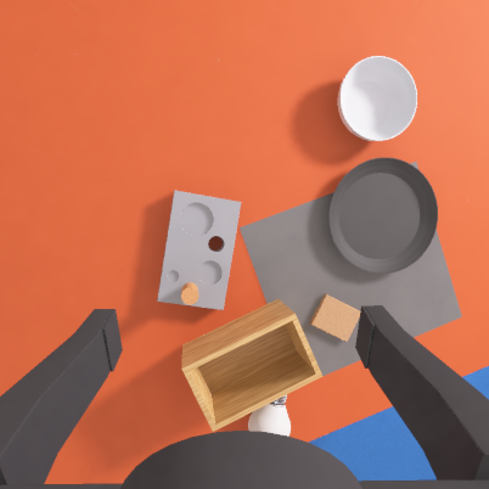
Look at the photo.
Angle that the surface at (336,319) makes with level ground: 0°
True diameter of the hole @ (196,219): 4cm
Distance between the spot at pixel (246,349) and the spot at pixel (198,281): 12cm
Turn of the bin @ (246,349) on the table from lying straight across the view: 24°
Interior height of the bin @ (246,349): 7cm
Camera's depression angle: 81°
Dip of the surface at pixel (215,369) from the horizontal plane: 0°
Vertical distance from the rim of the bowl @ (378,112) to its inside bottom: 3cm
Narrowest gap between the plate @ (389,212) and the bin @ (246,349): 10cm
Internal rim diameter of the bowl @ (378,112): 10cm
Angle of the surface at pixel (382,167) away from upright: 59°
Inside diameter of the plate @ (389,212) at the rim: 15cm
